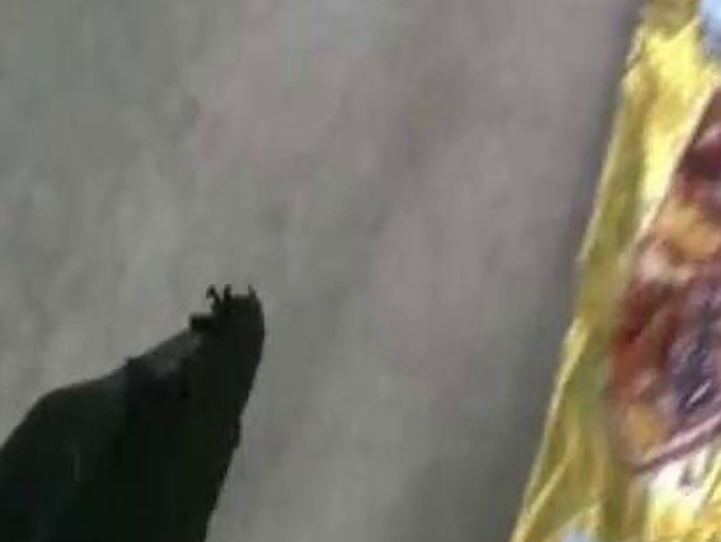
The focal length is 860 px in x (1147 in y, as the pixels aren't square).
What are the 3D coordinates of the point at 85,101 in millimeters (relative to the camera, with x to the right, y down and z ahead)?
(-73, -35, 260)

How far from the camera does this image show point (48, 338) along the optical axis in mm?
244

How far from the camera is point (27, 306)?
24.7 centimetres

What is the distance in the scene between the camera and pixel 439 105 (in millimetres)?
243

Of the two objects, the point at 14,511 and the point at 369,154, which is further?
the point at 369,154

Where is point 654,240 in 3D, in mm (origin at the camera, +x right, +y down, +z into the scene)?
(74, -6, 209)

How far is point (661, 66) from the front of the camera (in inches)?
8.73

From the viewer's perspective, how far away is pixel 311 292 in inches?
9.25

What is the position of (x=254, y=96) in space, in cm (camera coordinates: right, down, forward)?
(-2.8, -3.6, 25.3)

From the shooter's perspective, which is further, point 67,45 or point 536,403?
point 67,45

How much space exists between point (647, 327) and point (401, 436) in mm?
66

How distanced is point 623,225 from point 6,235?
0.163m

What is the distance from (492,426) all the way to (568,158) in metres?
0.060

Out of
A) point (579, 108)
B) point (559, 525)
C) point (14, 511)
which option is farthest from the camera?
point (579, 108)

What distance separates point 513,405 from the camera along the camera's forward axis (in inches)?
8.58

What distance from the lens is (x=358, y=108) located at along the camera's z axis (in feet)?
0.810

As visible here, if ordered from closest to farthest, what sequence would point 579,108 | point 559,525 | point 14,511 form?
1. point 14,511
2. point 559,525
3. point 579,108

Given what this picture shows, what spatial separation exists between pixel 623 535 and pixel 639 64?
0.095 meters

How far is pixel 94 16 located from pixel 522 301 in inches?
5.38

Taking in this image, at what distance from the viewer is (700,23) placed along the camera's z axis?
224 millimetres

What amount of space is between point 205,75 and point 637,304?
0.426 ft

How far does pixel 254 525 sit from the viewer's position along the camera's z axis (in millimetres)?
222
